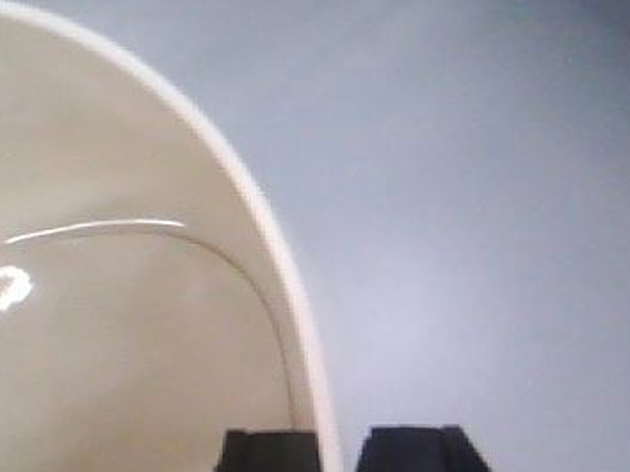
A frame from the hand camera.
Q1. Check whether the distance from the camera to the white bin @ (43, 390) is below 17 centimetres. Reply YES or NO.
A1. NO

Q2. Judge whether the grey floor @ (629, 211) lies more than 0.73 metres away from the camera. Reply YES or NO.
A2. YES

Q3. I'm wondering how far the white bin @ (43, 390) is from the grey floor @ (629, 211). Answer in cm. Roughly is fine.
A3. Approximately 117 centimetres

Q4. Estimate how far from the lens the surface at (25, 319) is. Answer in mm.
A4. Approximately 230 millimetres

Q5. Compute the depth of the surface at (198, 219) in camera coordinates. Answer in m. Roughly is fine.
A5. Approximately 0.20 metres

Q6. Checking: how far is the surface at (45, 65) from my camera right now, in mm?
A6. Approximately 166 millimetres

